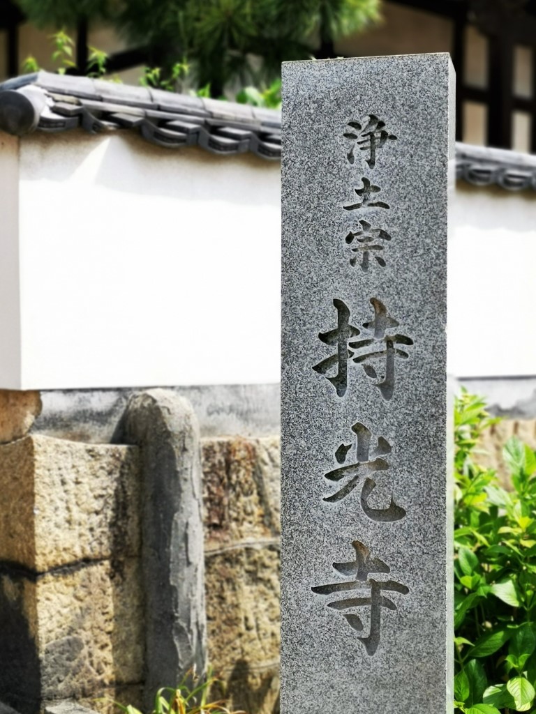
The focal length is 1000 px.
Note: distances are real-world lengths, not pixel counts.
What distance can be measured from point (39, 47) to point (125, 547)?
6.66 metres

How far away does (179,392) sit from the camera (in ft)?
15.7

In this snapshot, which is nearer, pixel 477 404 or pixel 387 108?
pixel 387 108

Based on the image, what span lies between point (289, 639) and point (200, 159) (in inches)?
93.8

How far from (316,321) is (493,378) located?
2.96 m

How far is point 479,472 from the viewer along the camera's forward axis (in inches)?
183

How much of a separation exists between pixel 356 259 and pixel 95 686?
2.28 meters

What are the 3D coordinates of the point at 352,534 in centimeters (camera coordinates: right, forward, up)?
(29, 345, -61)

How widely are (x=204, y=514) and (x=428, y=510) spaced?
63.3 inches

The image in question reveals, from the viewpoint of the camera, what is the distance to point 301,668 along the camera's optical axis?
3525 millimetres

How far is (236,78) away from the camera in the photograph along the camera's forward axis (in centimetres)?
718

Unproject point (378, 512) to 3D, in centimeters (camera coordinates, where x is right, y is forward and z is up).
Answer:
(38, 343, -53)

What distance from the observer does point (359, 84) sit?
3436mm

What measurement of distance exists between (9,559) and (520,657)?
220 cm

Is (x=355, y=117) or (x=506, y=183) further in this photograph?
(x=506, y=183)

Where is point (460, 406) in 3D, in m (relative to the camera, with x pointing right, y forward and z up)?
(0.92, 4.79, -0.24)

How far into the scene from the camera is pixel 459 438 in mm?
4797

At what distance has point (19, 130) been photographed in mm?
4141

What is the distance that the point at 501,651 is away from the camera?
4156 mm

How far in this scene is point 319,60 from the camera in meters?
3.50

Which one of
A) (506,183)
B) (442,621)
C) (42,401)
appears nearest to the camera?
(442,621)

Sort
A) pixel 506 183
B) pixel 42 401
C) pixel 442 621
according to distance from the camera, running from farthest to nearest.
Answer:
1. pixel 506 183
2. pixel 42 401
3. pixel 442 621

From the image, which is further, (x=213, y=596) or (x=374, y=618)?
(x=213, y=596)
